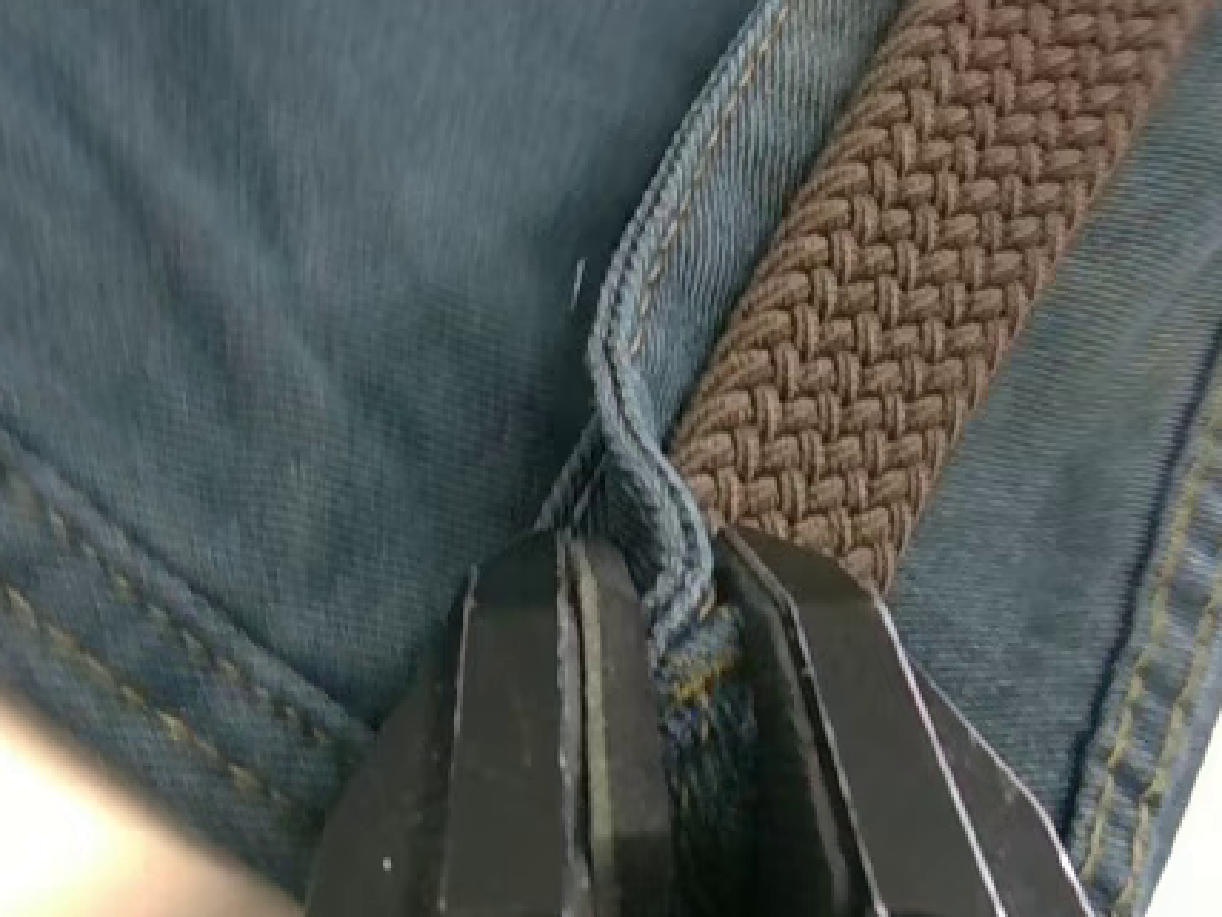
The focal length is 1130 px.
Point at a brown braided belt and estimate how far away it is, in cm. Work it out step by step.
Location: (1020, 67)
Opposite edges: (856, 91), (1081, 216)
Span in pixels = sqrt((1081 - 856)^2 + (216 - 91)^2) = 257 px
Real span: about 2.7 cm
Distance from the camera = focal length * real span / span in pixels = 1130 * 2.7 / 257 = 11.9 cm
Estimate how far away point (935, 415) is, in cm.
10.7
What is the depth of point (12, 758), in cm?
8.7
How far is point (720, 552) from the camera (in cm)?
8.3
